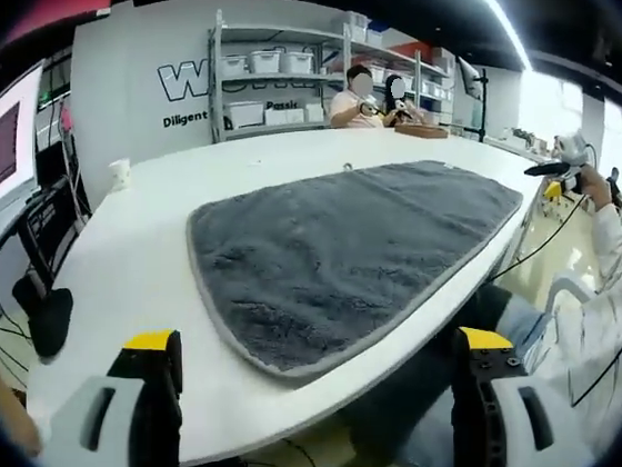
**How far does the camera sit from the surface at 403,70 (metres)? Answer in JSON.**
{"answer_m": 3.23}

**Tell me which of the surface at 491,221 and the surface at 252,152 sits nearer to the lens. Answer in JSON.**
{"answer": "surface at 491,221"}

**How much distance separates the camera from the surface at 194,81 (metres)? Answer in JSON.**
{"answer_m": 2.02}

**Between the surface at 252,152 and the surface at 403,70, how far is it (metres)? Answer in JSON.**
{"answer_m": 4.07}

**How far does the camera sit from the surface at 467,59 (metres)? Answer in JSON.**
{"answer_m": 3.43}

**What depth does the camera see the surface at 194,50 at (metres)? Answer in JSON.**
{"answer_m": 1.82}

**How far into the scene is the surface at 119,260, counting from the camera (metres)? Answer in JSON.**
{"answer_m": 0.24}

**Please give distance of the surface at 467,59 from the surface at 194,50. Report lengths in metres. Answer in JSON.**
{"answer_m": 5.66}

